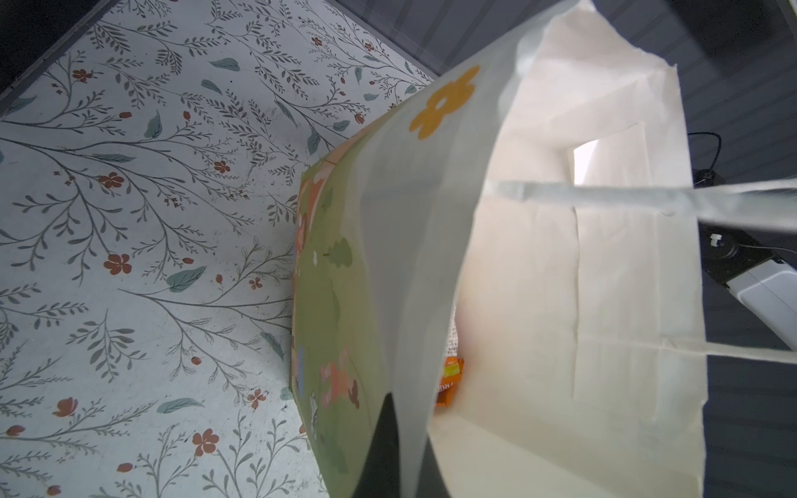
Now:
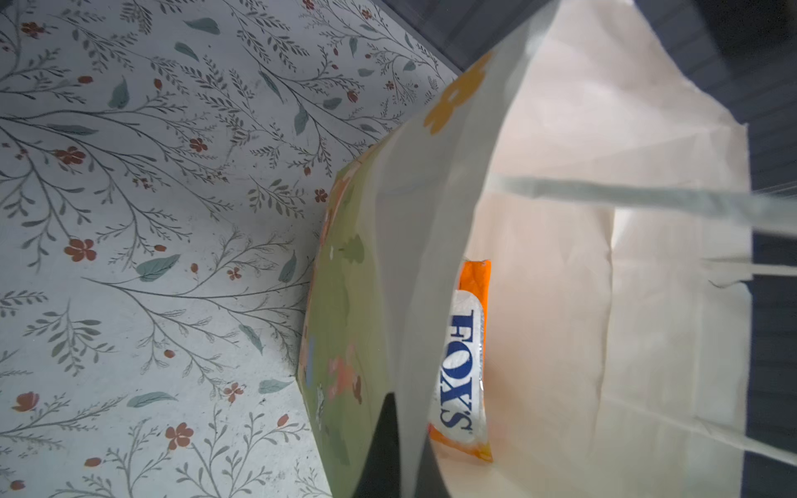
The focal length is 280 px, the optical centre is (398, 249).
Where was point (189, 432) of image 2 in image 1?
[215, 438]
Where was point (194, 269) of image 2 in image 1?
[219, 280]
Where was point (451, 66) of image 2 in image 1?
hidden
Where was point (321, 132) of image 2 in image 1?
[331, 151]
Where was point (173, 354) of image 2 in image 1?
[200, 360]
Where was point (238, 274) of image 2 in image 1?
[259, 284]
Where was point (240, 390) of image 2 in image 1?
[263, 396]
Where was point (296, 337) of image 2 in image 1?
hidden
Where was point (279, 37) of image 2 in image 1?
[292, 71]
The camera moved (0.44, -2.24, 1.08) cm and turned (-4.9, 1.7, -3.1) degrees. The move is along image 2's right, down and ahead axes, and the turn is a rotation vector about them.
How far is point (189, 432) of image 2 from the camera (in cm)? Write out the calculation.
Match in image 1: (215, 438)
Lens distortion: small, but non-square pixels can throw off triangulation
Depth ~ 23.9 cm
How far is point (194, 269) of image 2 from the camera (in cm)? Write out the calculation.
Match in image 1: (219, 280)
Lens distortion: small
Without the rotation = (219, 280) rotated by (4.9, -1.7, 3.1) degrees = (207, 246)
Parallax in y = 246 - 269 = -23 px
Pixels from centre = 246 - 249 = -3 px
Depth = (focal length * move down - pixels from centre * move ahead) / parallax = (280 * (-2.24) - (-3) * 1.08) / (-23) = (-627.2 - (-3.24)) / (-23) = -623.96 / (-23) = 27.1 cm
